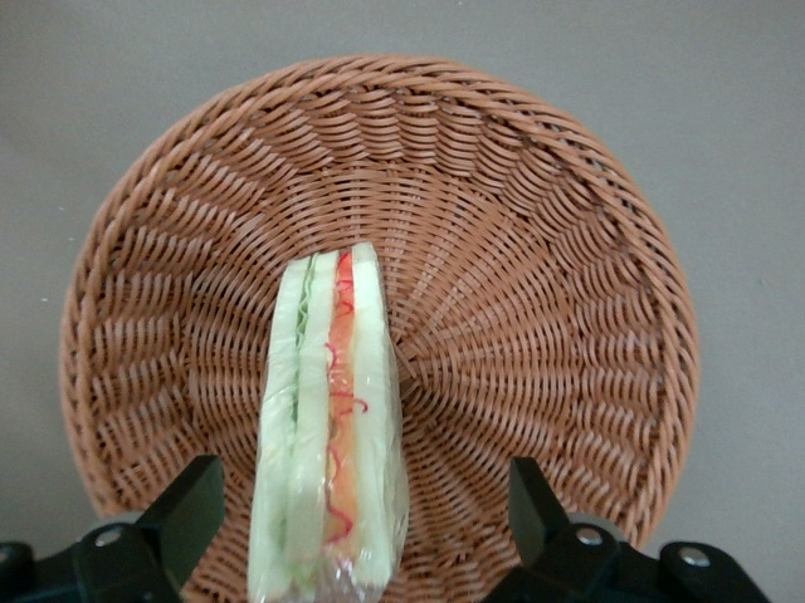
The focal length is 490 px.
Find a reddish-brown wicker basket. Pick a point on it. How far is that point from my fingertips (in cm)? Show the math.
Where the fingertips would meet: at (369, 464), depth: about 16.3 cm
Reddish-brown wicker basket: at (528, 253), depth: about 25.5 cm
Forward = object depth - fingertip depth = 25.5 - 16.3 = 9.2 cm
Right of the fingertips: about 7.6 cm
Down from the fingertips: about -8.1 cm
Total distance = sqrt(forward^2 + right^2 + down^2) = sqrt(9.2^2 + 7.6^2 + (-8.1)^2) = 14.4 cm
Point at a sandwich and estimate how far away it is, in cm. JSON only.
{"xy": [330, 401], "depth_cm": 18.7}
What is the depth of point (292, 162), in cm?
24.5
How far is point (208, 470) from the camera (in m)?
0.137
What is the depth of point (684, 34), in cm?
25.8
